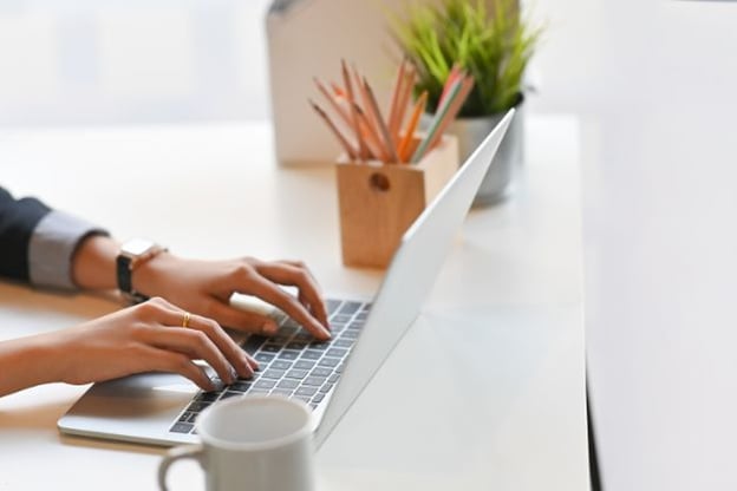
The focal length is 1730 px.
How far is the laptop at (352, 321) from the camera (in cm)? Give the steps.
Opposite edges: (57, 421), (512, 121)
True size across the line of sight: about 47.2 cm
Size in the image = sqrt((512 - 57)^2 + (421 - 121)^2) = 545 px
Distance from the camera = focal length * true size / size in the image = 1730 * 47.2 / 545 = 149.8 cm
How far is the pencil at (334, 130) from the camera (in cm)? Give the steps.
Opposite edges: (312, 100), (356, 160)
True size across the line of sight: about 7.7 cm
Size in the image = sqrt((356 - 312)^2 + (160 - 100)^2) = 74 px
Distance from the camera = focal length * true size / size in the image = 1730 * 7.7 / 74 = 180.0 cm
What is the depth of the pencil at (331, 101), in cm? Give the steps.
Opposite edges: (313, 79), (352, 125)
True size across the line of sight: about 6.3 cm
Size in the image = sqrt((352 - 313)^2 + (125 - 79)^2) = 60 px
Distance from the camera = focal length * true size / size in the image = 1730 * 6.3 / 60 = 181.7 cm
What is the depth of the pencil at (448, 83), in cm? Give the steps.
Opposite edges: (461, 67), (438, 105)
True size across the line of sight: about 4.9 cm
Size in the image = sqrt((461 - 438)^2 + (105 - 67)^2) = 44 px
Distance from the camera = focal length * true size / size in the image = 1730 * 4.9 / 44 = 192.7 cm
